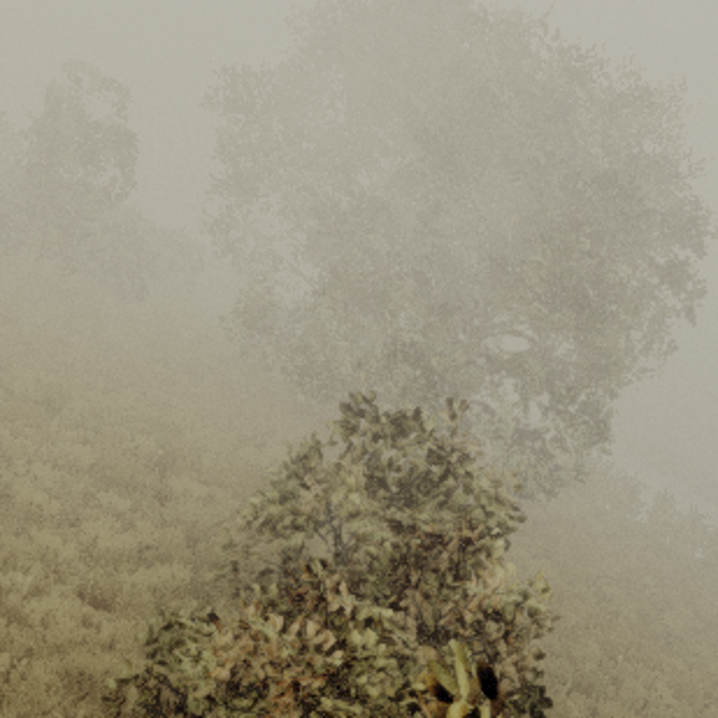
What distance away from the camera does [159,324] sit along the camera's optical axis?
85.4ft

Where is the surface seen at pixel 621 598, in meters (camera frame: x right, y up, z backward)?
(6.15, -5.59, -16.34)

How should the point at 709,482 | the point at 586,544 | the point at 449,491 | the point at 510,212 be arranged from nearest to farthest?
the point at 449,491, the point at 586,544, the point at 510,212, the point at 709,482

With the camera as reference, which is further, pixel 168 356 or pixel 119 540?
pixel 168 356

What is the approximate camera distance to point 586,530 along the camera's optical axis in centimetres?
2173

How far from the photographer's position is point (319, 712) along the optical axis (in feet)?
17.4

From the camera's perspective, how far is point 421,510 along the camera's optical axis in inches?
327

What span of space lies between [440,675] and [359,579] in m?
5.25

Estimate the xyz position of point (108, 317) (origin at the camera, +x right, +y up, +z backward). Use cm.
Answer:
(-687, 116, -2319)

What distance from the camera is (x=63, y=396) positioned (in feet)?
47.2

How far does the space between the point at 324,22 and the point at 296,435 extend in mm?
16210

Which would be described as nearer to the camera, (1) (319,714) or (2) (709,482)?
(1) (319,714)

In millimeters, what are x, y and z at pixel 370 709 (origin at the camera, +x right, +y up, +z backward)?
(135, -2769, -5879)

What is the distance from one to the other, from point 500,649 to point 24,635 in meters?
4.48

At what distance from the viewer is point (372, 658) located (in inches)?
212

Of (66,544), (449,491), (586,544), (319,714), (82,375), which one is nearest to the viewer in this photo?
(319,714)

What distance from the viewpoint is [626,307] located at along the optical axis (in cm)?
1608

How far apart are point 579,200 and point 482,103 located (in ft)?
10.9

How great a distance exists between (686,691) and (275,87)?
21.4 metres

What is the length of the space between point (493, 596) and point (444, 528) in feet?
4.91

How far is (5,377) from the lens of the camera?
1520 centimetres

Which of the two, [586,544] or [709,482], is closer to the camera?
[586,544]

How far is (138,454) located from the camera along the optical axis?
13920 millimetres
